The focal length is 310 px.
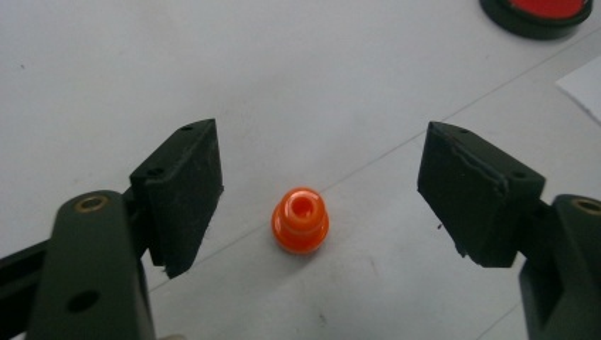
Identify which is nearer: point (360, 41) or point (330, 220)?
point (330, 220)

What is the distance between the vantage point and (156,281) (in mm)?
134

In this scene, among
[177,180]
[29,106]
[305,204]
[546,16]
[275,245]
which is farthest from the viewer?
[546,16]

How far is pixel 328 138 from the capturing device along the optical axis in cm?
16.8

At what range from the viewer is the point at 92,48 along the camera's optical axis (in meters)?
0.187

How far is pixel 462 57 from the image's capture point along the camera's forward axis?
19.7 centimetres

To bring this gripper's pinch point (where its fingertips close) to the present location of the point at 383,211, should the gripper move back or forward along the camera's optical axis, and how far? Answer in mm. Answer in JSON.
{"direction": "forward", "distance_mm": 45}

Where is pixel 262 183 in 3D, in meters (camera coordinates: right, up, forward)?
(-0.019, -0.007, 0.156)

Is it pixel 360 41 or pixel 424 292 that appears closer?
pixel 424 292

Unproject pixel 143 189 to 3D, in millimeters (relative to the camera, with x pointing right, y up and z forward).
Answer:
(-38, -5, 74)

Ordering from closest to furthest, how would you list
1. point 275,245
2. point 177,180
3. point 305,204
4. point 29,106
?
point 177,180, point 305,204, point 275,245, point 29,106

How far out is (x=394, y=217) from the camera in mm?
152

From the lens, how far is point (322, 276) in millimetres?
139

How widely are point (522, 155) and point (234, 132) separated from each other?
160mm

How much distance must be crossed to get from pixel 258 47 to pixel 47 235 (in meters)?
0.150

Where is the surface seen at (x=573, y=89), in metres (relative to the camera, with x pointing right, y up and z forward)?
(0.168, 0.050, 0.188)

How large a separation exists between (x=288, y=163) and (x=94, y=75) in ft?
0.417

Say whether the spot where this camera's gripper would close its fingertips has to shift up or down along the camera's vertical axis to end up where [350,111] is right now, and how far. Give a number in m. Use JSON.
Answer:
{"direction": "up", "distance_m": 0.029}

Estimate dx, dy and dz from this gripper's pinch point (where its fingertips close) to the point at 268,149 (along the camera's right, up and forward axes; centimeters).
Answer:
(-2.2, 0.6, 5.6)

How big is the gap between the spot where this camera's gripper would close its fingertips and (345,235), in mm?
56

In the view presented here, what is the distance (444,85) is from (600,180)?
3.78 inches

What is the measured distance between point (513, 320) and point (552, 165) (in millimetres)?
88

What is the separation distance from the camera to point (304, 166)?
16.1 centimetres

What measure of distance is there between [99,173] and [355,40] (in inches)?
6.58

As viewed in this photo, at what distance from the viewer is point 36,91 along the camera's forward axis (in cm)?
17.3

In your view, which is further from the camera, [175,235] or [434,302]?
[434,302]

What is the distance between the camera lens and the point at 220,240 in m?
0.143
